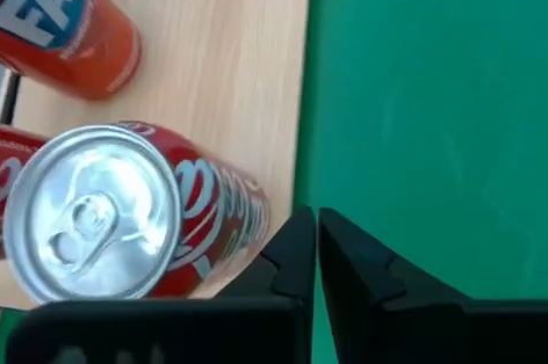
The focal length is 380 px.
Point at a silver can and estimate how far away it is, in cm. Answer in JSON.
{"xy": [92, 224], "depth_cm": 10.8}
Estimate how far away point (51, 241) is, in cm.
10.7
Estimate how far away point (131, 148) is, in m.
0.11
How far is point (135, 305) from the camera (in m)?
0.04
